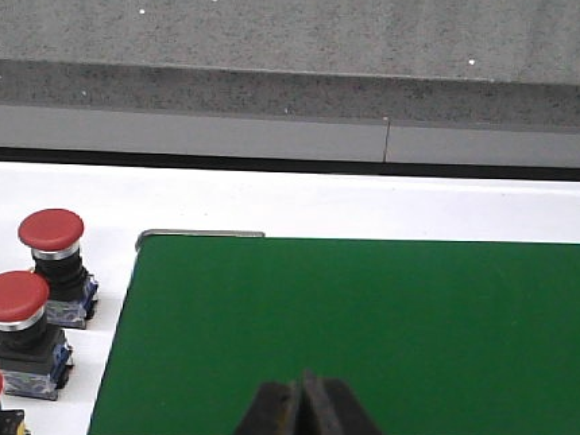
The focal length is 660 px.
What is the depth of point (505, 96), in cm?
54.2
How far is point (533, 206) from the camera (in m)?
0.570
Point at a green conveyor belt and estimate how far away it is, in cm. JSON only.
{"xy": [464, 342], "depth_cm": 35.4}
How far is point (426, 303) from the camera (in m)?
0.377
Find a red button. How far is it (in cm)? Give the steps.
Location: (50, 230)
Opposite edges: (19, 230), (82, 230)
Size in pixels = 82 - 19 = 63 px
True size: about 3.7 cm
Depth = focal length * true size / size in pixels = 660 * 3.7 / 63 = 38.8 cm
